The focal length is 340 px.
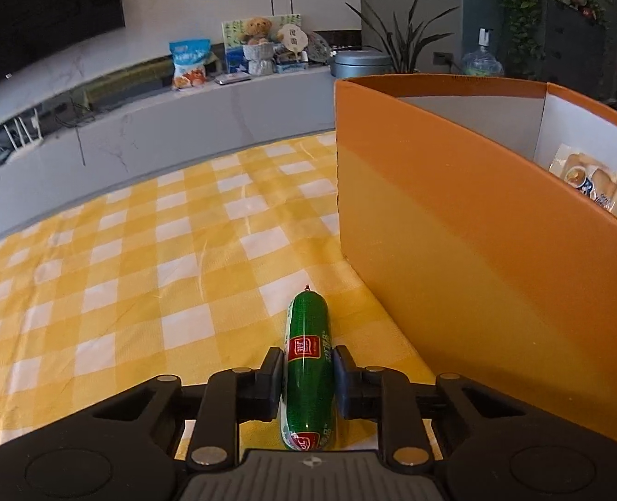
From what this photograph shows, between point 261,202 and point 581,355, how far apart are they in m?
0.255

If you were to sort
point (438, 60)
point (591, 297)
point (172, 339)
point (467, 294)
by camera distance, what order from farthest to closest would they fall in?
point (438, 60), point (172, 339), point (467, 294), point (591, 297)

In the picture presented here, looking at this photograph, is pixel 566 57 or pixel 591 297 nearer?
pixel 591 297

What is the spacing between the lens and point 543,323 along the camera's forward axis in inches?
3.23

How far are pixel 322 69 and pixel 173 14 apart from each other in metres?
0.750

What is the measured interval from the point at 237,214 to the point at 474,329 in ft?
0.681

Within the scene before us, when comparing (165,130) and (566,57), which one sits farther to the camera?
(566,57)

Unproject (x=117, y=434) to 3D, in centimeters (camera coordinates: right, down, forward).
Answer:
(-4.2, 4.0, 5.9)

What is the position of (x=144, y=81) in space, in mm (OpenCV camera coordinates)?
(-766, -808, 1346)

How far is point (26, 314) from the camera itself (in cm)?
19.9

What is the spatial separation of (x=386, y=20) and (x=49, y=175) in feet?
6.021

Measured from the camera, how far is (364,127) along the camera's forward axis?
0.151 metres

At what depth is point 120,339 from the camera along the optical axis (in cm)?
18.0

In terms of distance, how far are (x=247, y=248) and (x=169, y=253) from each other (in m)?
0.062

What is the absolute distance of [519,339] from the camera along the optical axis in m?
0.093

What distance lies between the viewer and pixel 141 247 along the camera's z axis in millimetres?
251

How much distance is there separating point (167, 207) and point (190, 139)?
121.5cm

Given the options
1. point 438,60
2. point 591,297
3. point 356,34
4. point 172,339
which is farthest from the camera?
point 438,60

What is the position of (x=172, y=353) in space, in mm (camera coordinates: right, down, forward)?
(-75, 55, 172)

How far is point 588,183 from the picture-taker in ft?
0.622

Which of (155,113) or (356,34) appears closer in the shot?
(155,113)

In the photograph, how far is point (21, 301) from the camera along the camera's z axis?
0.689 ft

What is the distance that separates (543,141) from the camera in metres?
0.240
